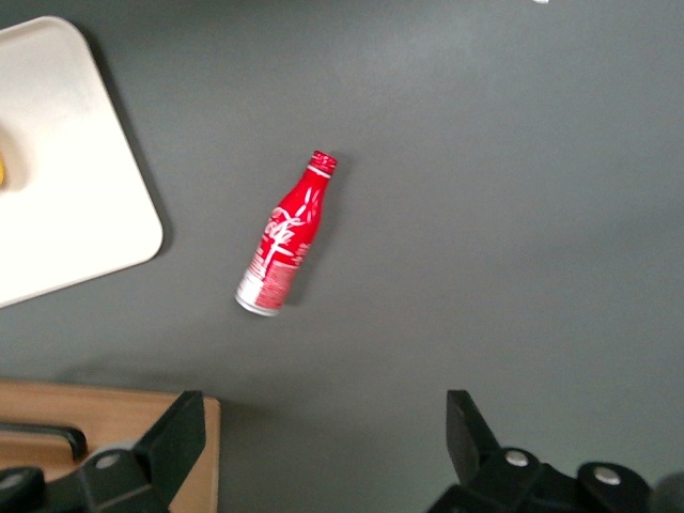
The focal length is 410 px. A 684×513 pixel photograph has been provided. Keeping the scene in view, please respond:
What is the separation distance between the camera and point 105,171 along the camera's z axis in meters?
0.451

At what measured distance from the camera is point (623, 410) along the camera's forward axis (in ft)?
1.765

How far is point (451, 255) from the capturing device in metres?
0.486

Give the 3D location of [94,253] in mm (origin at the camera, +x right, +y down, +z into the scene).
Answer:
(-290, -4, 469)

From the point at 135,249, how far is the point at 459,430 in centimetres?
44.8

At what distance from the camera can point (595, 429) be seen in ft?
1.779

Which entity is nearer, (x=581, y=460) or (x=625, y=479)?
(x=625, y=479)

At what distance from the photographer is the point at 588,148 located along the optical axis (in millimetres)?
465

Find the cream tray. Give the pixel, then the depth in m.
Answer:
(63, 193), 0.455 m

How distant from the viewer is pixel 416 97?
447mm

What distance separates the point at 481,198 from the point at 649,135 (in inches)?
7.99

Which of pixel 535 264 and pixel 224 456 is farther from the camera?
pixel 224 456

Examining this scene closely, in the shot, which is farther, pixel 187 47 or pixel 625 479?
pixel 187 47

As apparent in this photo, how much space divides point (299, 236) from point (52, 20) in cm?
33.4

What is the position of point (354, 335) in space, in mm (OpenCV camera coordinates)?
(9, 95, 502)

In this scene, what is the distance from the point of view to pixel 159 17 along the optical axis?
42.3 cm

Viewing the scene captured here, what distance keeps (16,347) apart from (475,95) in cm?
61.1

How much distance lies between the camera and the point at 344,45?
1.422 feet
